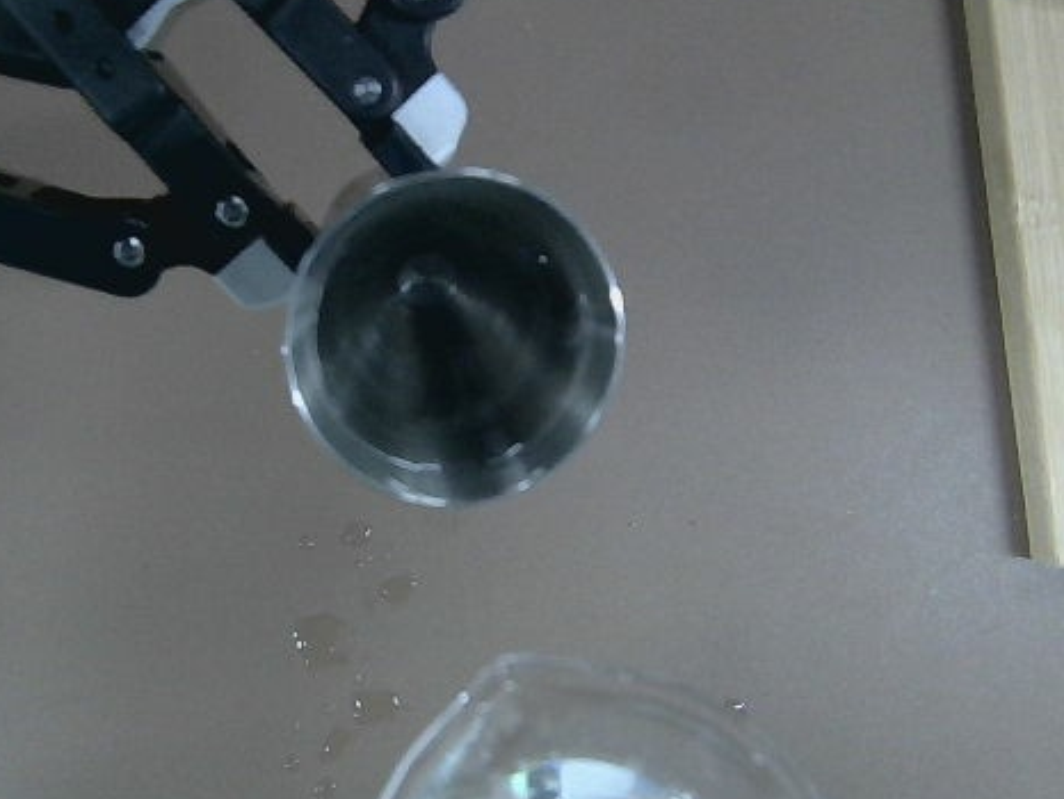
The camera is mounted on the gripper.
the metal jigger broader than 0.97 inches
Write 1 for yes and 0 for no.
1
